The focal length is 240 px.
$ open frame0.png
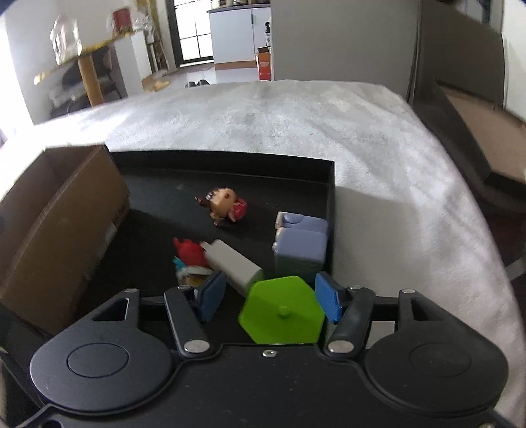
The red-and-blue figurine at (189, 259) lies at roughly 20.4 centimetres from the camera.
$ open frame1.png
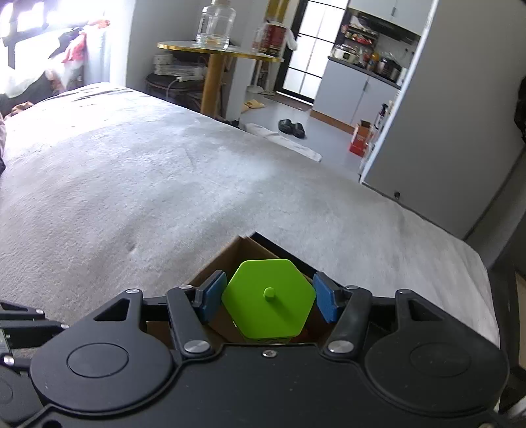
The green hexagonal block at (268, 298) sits 12.6 centimetres from the camera.
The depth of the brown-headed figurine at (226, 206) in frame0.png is 24.7 centimetres.
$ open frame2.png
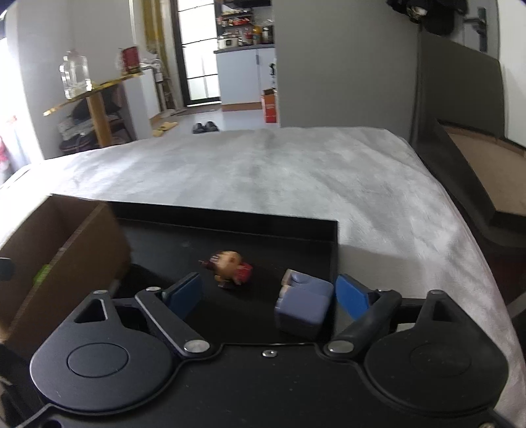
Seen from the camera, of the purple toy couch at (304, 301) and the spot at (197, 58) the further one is the spot at (197, 58).
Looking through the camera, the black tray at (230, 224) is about 32.1 centimetres away.
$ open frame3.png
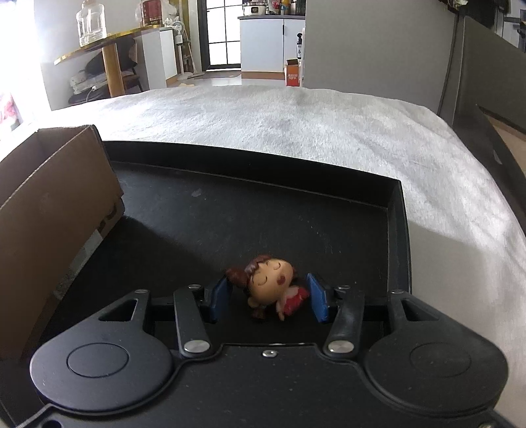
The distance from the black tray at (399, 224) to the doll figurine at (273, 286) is 12.0 centimetres.
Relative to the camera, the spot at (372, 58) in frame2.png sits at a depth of 122.1 centimetres.
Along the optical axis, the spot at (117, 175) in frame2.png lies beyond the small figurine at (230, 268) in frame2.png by 29.5 centimetres.
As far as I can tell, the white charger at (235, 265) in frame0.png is 18.9 centimetres from the camera.
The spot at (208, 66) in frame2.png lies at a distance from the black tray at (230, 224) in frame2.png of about 339.0 centimetres.
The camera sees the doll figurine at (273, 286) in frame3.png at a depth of 12.4 centimetres.
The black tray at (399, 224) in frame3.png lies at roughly 17.8 centimetres from the camera.
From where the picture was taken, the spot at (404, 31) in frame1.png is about 183.6 centimetres away.
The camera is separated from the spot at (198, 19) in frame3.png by 243.2 centimetres.
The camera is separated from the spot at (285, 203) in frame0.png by 27.9 centimetres.
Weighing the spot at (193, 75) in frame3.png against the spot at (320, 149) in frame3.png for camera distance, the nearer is the spot at (320, 149) in frame3.png.
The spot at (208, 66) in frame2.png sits 287.3 centimetres from the camera.
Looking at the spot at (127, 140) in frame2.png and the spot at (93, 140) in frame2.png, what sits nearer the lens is the spot at (93, 140) in frame2.png.
